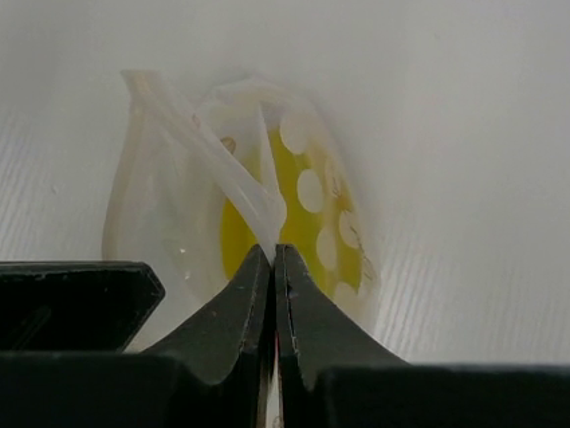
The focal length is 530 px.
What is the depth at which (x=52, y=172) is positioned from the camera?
0.262m

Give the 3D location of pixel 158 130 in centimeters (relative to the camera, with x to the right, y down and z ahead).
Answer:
(-6.4, -4.3, 26.7)

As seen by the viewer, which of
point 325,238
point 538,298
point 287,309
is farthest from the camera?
point 538,298

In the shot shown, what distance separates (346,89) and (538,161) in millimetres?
115

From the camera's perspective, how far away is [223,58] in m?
0.273

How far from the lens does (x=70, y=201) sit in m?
0.263

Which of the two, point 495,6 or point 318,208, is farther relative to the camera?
point 495,6

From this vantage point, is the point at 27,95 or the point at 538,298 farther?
the point at 538,298

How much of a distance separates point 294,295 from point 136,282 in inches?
2.33

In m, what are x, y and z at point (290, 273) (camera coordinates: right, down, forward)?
(0.001, 0.013, 0.122)

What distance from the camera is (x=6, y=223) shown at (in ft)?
0.851

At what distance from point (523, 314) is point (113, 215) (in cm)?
22.3

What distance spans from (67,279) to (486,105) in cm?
23.9

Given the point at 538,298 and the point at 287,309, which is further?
the point at 538,298

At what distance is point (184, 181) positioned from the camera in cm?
26.7

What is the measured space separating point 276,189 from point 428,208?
8.5 cm

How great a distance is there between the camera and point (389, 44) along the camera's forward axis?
0.282 metres

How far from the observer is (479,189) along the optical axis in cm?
28.5

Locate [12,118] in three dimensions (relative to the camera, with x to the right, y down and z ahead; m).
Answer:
(-0.137, -0.048, 0.261)

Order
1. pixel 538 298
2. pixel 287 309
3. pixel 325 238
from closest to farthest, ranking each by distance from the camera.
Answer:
pixel 287 309 → pixel 325 238 → pixel 538 298

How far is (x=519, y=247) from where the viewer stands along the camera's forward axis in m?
0.286

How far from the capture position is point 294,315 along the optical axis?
97 millimetres

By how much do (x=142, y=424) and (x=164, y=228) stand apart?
9.43 inches
